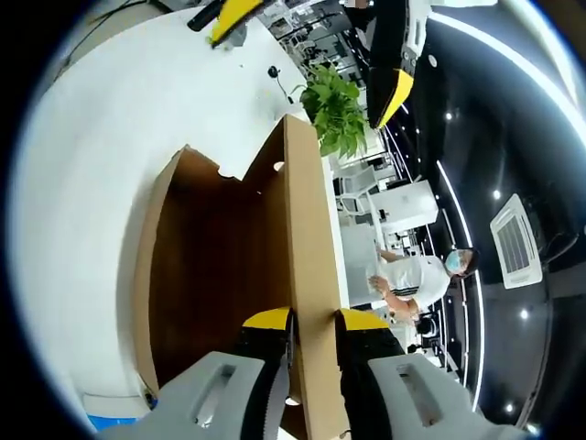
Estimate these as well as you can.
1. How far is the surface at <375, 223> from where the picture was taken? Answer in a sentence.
The surface at <375, 223> appears at a camera distance of 10.4 feet.
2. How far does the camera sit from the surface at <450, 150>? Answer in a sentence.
The depth at the surface at <450, 150> is 9.3 feet.
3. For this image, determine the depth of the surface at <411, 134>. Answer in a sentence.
Looking through the camera, the surface at <411, 134> is about 14.5 feet away.
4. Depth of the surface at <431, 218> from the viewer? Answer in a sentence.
Seen from the camera, the surface at <431, 218> lies at a depth of 14.2 feet.
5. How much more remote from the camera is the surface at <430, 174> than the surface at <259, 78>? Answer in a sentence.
With the surface at <259, 78> set to zero depth, the surface at <430, 174> sits at 11.7 feet.
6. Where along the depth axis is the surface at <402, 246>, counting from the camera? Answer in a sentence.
Relative to the camera, the surface at <402, 246> sits at a depth of 16.3 feet.
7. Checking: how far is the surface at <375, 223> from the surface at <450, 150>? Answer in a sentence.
The distance of the surface at <375, 223> from the surface at <450, 150> is about 7.4 feet.
